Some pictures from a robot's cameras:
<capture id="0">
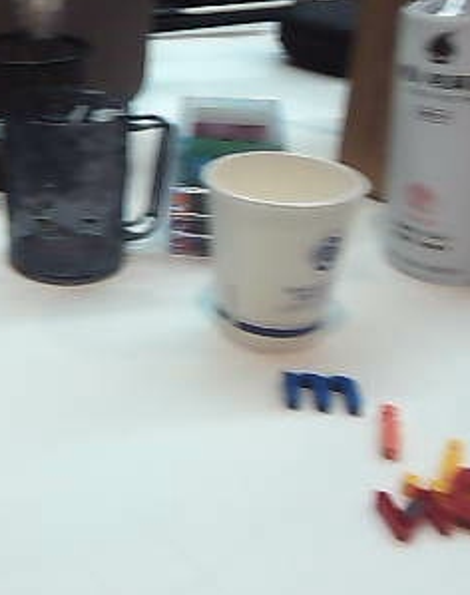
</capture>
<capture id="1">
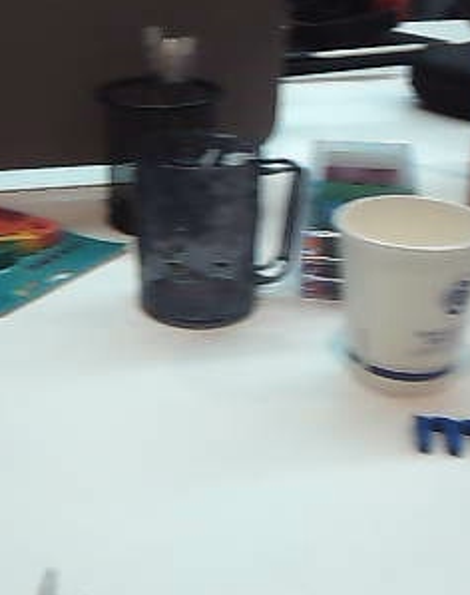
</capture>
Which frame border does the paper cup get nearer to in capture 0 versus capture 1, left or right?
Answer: left
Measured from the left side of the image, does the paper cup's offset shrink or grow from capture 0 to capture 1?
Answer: grow
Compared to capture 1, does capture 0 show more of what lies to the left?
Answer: no
